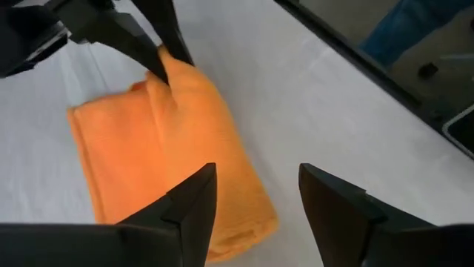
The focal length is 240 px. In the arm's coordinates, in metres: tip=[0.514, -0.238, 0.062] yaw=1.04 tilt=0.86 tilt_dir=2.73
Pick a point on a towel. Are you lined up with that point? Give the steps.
Towel: at (152, 130)
Where the gripper would land if lowered straight down: (266, 204)
Gap right in the image ≈ -0.089 m
Gap up in the image ≈ 0.061 m
Image right, in the arm's axes = (cos(yaw), sin(yaw)) = (cos(1.04), sin(1.04)) = (0.506, 0.862)
Image up, in the arm's axes = (-sin(yaw), cos(yaw)) = (-0.862, 0.506)
Move = gap right × image right + gap up × image up = -0.089 × (0.506, 0.862) + 0.061 × (-0.862, 0.506) = (-0.098, -0.046) m
Target = tip + move = (0.514, -0.238) + (-0.098, -0.046) = (0.416, -0.284) m
Length of the move = √((-0.098)² + (-0.046)²) = 0.108 m
Lined up (within 0.02 m)? 0.108 ≥ 0.02, so no
